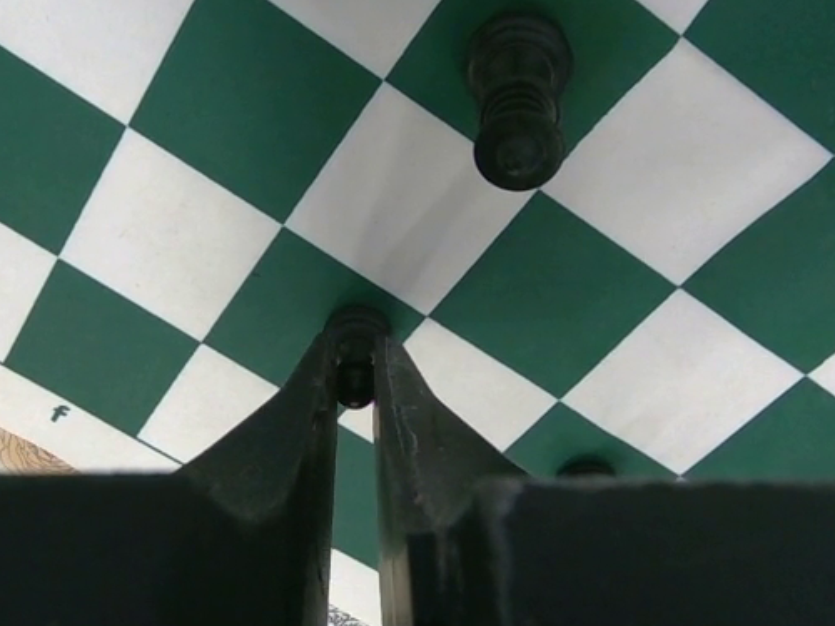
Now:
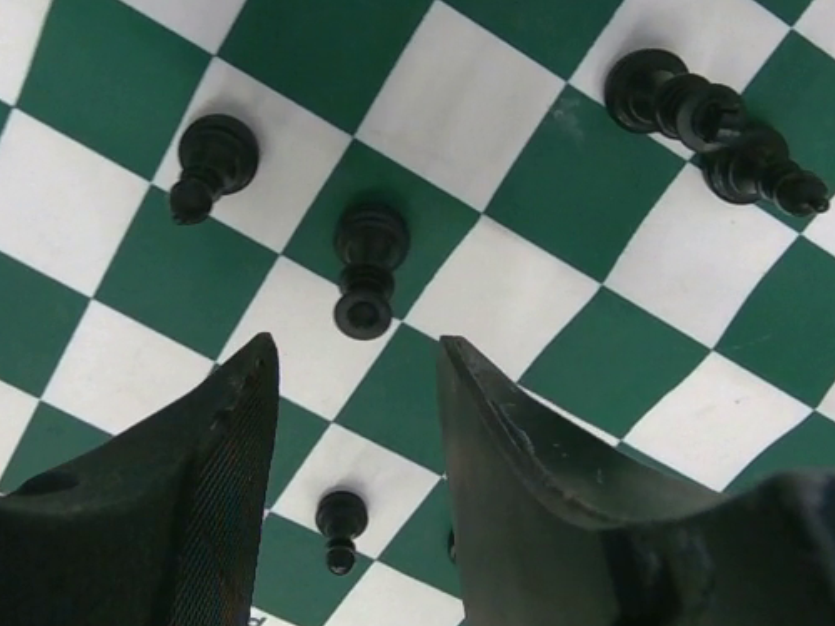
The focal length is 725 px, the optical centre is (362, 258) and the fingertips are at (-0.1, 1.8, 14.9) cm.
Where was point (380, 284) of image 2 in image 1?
[540, 112]
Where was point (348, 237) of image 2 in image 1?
[485, 57]
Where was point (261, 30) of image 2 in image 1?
out of view
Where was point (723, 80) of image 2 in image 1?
out of view
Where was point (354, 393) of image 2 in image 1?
[463, 278]
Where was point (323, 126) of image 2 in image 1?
out of view
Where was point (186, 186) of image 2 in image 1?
out of view
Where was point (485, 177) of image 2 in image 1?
out of view
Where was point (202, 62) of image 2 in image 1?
out of view
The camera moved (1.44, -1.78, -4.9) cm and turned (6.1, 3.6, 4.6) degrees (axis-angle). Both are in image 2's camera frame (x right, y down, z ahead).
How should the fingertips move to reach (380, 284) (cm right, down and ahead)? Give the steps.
In image 1: (540, 112)
Lens distortion: small
Without the rotation = (540, 112) rotated by (-6.1, -3.6, -4.6) degrees = (481, 181)
Parallax in y = 181 - 284 = -103 px
Pixels from centre = 181 - 258 = -77 px
Depth = (focal length * move down - pixels from centre * move ahead) / parallax = (725 * (-1.78) - (-77) * (-4.9)) / (-103) = (-1290.5 - 377.3) / (-103) = -1667.8 / (-103) = 16.2 cm
Right of the camera = (x - centre x) * depth / focal length = (380 - 362) * 16.2 / 725 = 0.4 cm
Down from the camera = (y - centre y) * depth / focal length = (284 - 258) * 16.2 / 725 = 0.6 cm
Offset = (right, down, depth) - fingertips = (0.4, 0.6, 16.2) - (-0.1, 1.8, 14.9) = (0.5, -1.2, 1.3) cm
Would the fingertips close on that exact spot? no
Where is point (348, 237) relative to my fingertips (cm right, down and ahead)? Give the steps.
In image 1: (485, 57)
Lens distortion: small
Without the rotation = (485, 57) rotated by (-6.1, -3.6, -4.6) degrees = (423, 132)
Parallax in y = 132 - 237 = -105 px
Pixels from centre = 132 - 258 = -126 px
Depth = (focal length * move down - pixels from centre * move ahead) / parallax = (725 * (-1.78) - (-126) * (-4.9)) / (-105) = (-1290.5 - 617.4) / (-105) = -1907.9 / (-105) = 18.2 cm
Right of the camera = (x - centre x) * depth / focal length = (348 - 362) * 18.2 / 725 = -0.4 cm
Down from the camera = (y - centre y) * depth / focal length = (237 - 258) * 18.2 / 725 = -0.5 cm
Offset = (right, down, depth) - fingertips = (-0.4, -0.5, 18.2) - (-0.1, 1.8, 14.9) = (-0.3, -2.3, 3.3) cm
Would the fingertips close on that exact spot? no
